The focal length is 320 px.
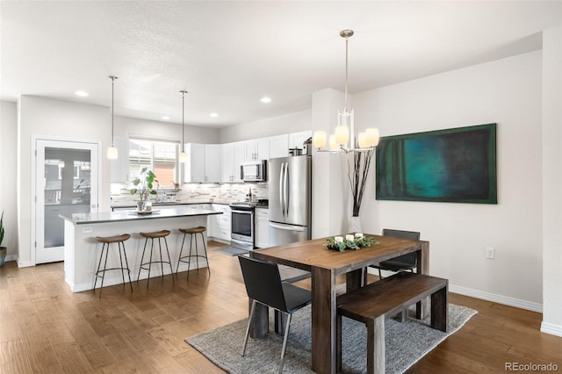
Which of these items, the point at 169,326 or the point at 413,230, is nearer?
the point at 169,326

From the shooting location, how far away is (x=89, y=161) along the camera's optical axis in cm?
563

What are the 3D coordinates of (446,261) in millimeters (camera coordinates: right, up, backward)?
(2079, -932, -4047)

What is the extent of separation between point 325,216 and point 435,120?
1.94 m

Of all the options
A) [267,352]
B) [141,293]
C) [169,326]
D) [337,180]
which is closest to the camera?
[267,352]

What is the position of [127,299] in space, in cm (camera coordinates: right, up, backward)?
(-178, -131, -375)

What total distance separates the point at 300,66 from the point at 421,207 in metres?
2.39

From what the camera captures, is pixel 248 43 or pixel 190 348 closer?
pixel 190 348

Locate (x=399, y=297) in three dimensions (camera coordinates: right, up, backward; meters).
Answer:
(0.91, -0.85, -2.48)

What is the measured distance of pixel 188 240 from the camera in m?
5.07

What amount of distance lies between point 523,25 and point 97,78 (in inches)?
188

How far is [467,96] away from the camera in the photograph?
151 inches

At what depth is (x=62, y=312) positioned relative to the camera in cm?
336

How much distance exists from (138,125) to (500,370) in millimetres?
7094

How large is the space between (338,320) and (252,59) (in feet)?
9.17

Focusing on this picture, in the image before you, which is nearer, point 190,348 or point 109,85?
point 190,348

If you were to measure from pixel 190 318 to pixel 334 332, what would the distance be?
1.67 metres

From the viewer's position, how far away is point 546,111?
2.93m

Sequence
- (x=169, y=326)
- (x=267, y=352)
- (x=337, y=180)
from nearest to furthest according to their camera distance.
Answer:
(x=267, y=352) → (x=169, y=326) → (x=337, y=180)

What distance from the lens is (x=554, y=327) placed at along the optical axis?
2.88 meters

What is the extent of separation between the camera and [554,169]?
9.44 ft

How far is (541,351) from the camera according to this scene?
8.51 feet

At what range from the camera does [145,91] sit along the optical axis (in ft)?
15.9
